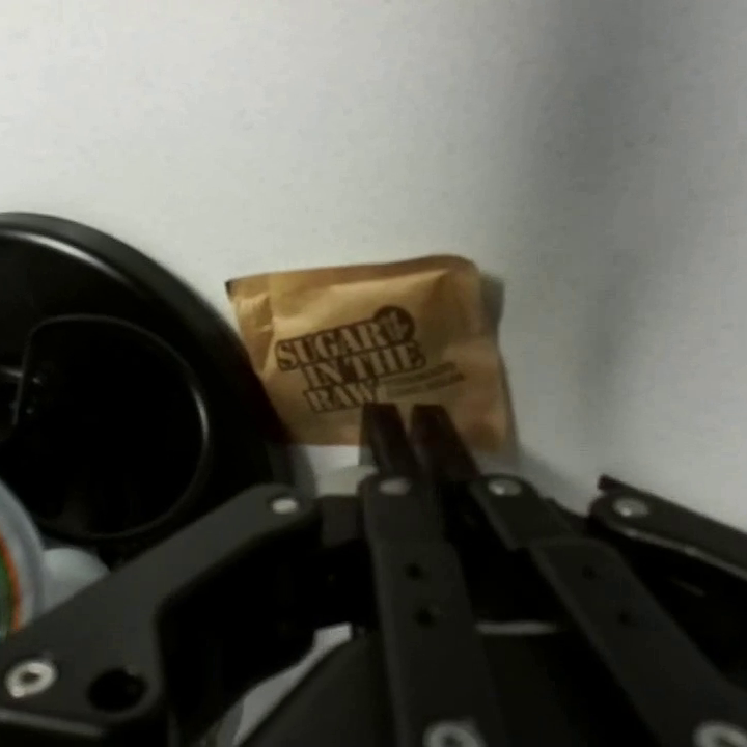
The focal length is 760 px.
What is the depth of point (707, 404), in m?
0.156
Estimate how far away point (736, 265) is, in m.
0.143
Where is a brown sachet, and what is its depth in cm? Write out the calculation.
Location: (364, 333)
Edges: (258, 375), (498, 350)
Apparent size = sqrt((498 - 258)^2 + (375 - 350)^2) = 241 px
Physical size ≈ 5.8 cm
Depth = focal length * physical size / apparent size = 760 * 5.8 / 241 = 18.3 cm
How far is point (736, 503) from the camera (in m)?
0.162
